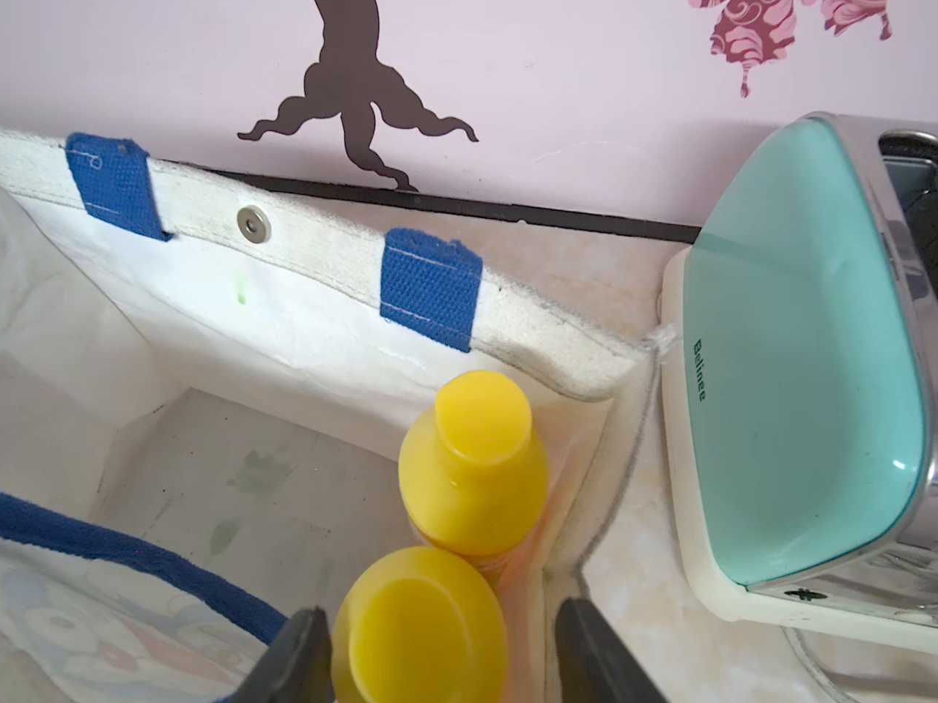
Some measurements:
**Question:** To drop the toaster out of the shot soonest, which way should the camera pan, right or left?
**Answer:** Left.

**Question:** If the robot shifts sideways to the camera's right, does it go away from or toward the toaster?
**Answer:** Toward.

